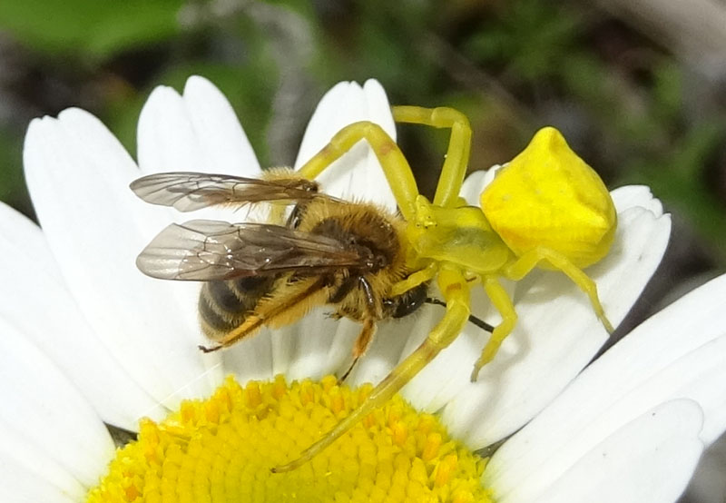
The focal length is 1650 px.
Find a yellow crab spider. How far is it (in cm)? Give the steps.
Location: (477, 237)
Endpoints: (273, 468), (573, 152)
Apparent size = √((573 - 273)² + (468 - 152)²) = 436 px
True size ≈ 1.7 cm
Depth = focal length · true size / apparent size = 1650 · 1.7 / 436 = 6.4 cm
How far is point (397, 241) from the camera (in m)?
0.063
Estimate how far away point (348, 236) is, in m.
0.061
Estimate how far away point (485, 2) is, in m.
0.090
